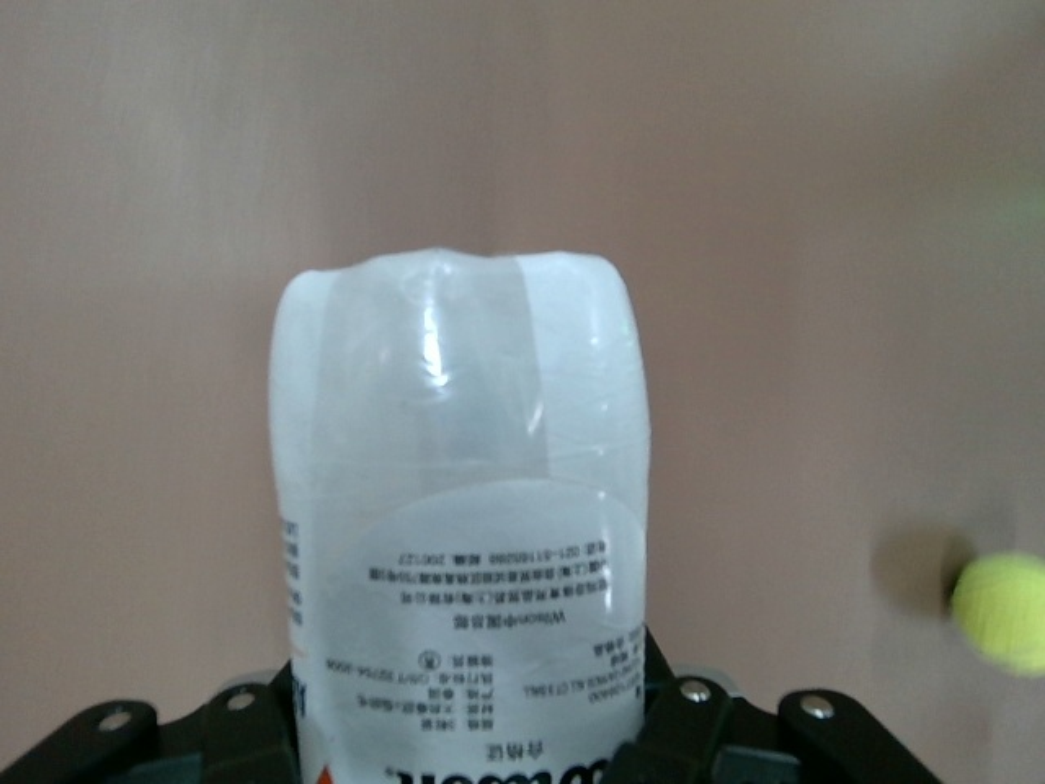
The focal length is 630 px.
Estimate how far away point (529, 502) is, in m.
0.101
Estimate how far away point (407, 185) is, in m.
0.272
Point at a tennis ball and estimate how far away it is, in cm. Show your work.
Position in the image: (1000, 592)
Endpoints: (997, 554), (997, 663)
Size in pixels = 663 - 554 = 109 px
Real size: about 6.8 cm
Distance from the camera = focal length * real size / size in pixels = 630 * 6.8 / 109 = 39.3 cm
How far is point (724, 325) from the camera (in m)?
0.332
